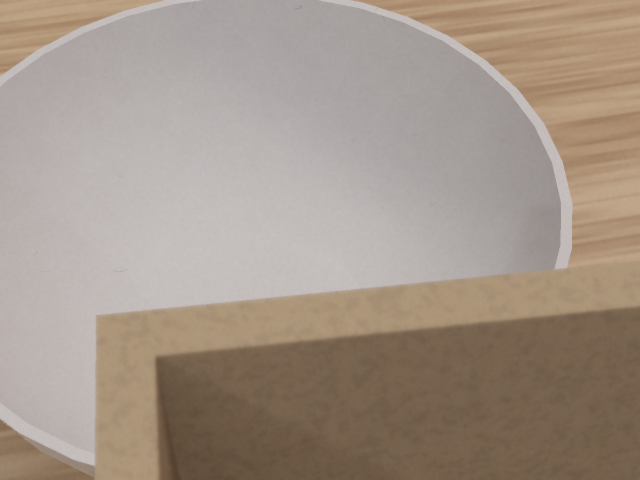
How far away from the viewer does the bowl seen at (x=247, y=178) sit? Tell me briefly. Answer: Somewhere near 0.401 m.
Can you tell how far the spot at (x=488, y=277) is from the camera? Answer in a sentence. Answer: The spot at (x=488, y=277) sits about 0.170 m away.
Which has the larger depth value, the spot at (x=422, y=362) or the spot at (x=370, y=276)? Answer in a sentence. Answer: The spot at (x=370, y=276) is further.
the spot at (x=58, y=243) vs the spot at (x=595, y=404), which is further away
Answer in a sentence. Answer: The spot at (x=58, y=243) is deeper.
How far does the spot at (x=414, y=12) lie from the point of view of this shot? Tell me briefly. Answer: About 0.477 m from the camera.
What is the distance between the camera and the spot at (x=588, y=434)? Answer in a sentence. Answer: It's roughly 0.192 m from the lens.
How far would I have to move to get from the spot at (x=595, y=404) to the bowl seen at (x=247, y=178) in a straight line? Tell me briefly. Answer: Estimated: 0.231 m.
